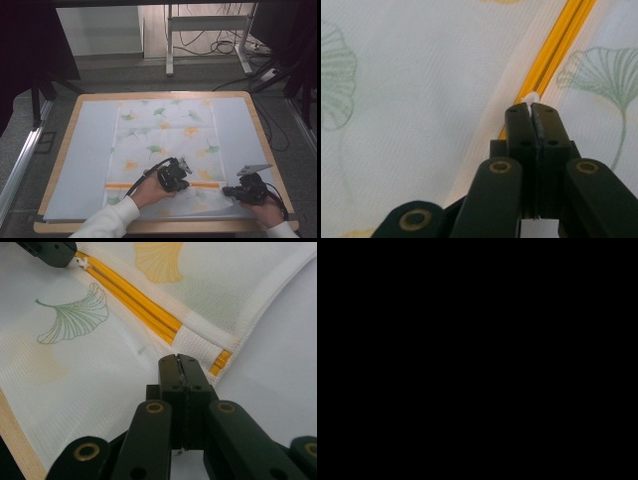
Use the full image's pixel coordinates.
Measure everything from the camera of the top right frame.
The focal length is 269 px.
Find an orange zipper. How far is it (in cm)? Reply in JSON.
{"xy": [562, 37], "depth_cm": 12.5}
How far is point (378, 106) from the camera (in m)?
0.110
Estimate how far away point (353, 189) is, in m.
0.103
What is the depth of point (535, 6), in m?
0.127
